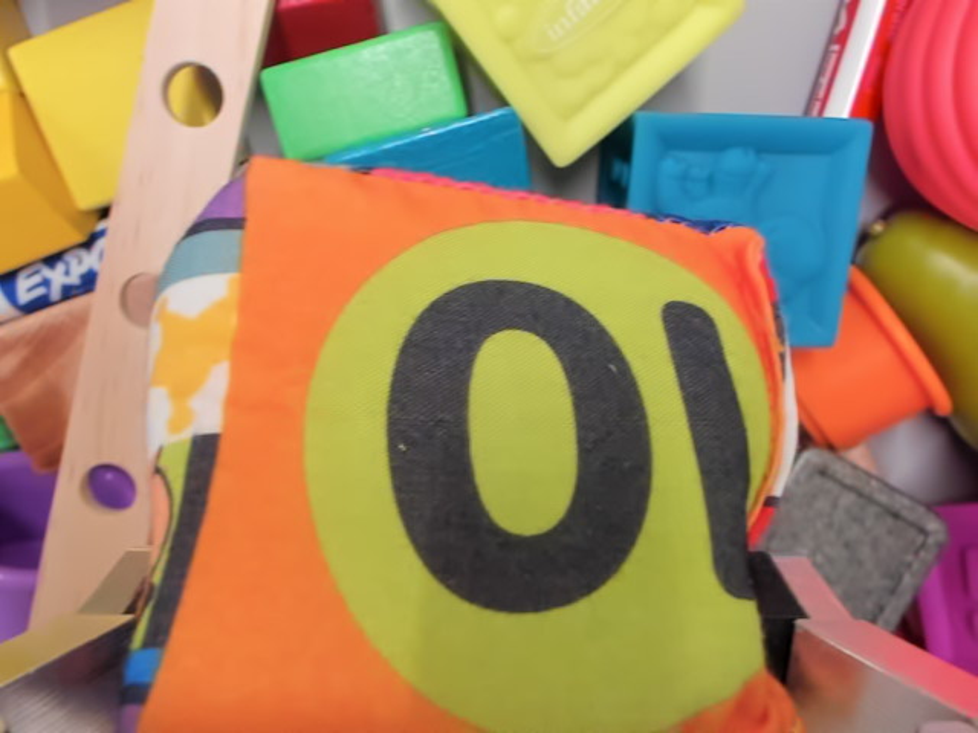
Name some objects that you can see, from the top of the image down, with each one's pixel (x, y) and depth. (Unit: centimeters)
1. yellow square toy block: [573, 71], 17.8 cm
2. yellow wooden block: [78, 80], 20.2 cm
3. green wooden block: [405, 81], 18.3 cm
4. blue wooden block: [489, 148], 17.6 cm
5. wooden strip with holes: [170, 173], 18.5 cm
6. blue wooden block: [799, 182], 18.6 cm
7. yellow square toy block: [38, 217], 20.4 cm
8. green plastic pear: [925, 264], 21.2 cm
9. orange plastic cup: [874, 376], 21.4 cm
10. purple plastic cup: [26, 495], 24.7 cm
11. gray felt eraser: [873, 544], 21.8 cm

